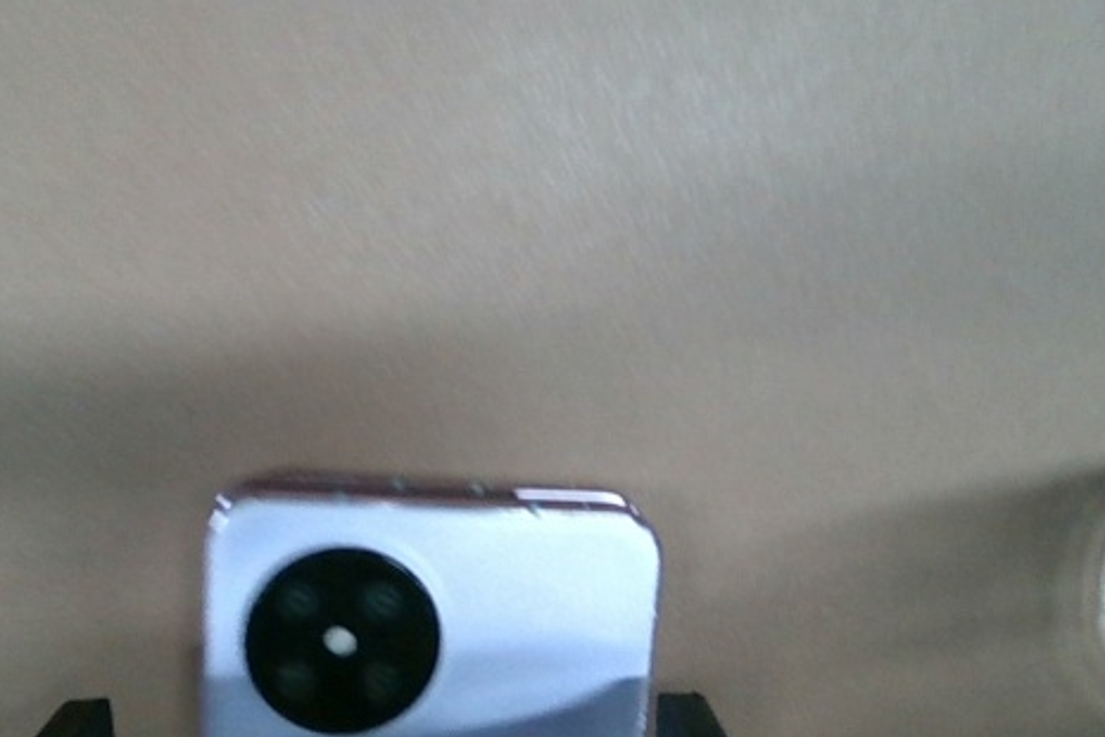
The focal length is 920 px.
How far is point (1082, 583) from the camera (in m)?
0.168
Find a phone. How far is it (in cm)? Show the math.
Location: (428, 650)
Endpoints: (204, 709), (644, 719)
Size in the image = √((644 − 204)² + (719 − 709)²) = 440 px
True size ≈ 7.0 cm
Distance from the camera = focal length × true size / size in the image = 920 × 7.0 / 440 = 14.6 cm
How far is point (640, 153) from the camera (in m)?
0.154
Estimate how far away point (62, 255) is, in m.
0.151
